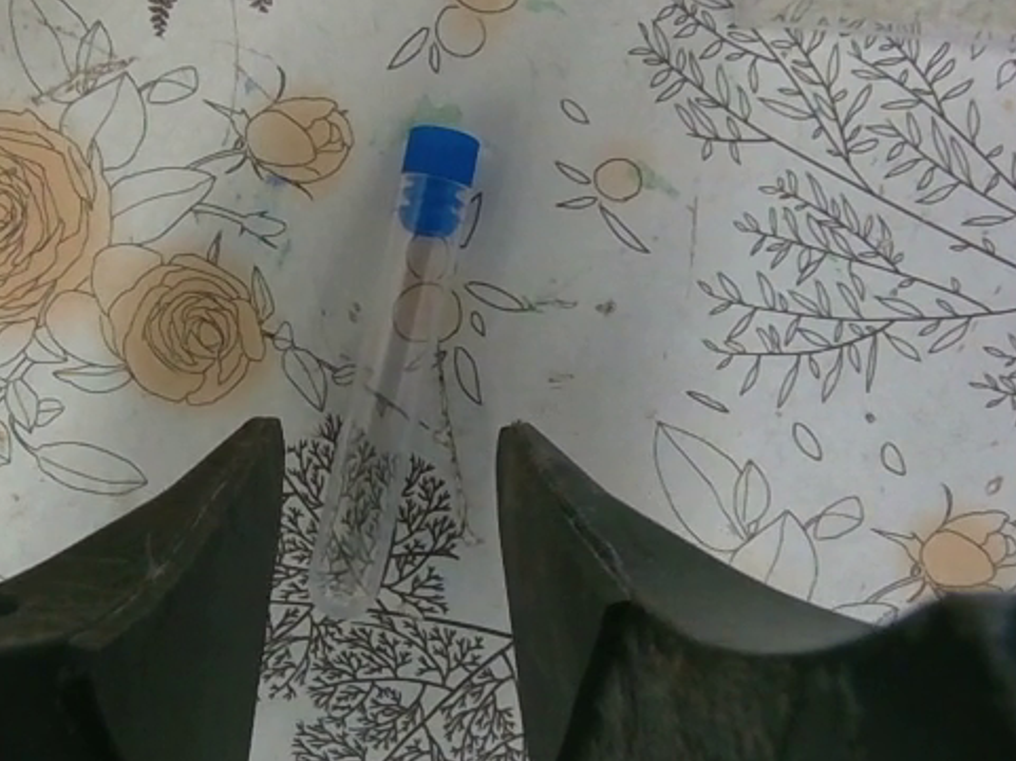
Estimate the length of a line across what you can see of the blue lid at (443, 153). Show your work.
Real size ≈ 1.2 cm
Opposite edges: (408, 146), (476, 161)
Size in the image = √((476 − 408)² + (161 − 146)²) = 70 px
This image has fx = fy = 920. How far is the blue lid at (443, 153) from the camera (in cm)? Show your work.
Depth = focal length × real size ÷ size in the image = 920 × 1.2 ÷ 70 = 15.8 cm
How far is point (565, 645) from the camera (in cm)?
8.7
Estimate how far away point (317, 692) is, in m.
0.16
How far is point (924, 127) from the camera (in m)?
0.16
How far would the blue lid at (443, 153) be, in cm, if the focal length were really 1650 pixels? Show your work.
Depth = focal length × real size ÷ size in the image = 1650 × 1.2 ÷ 70 = 28.3 cm
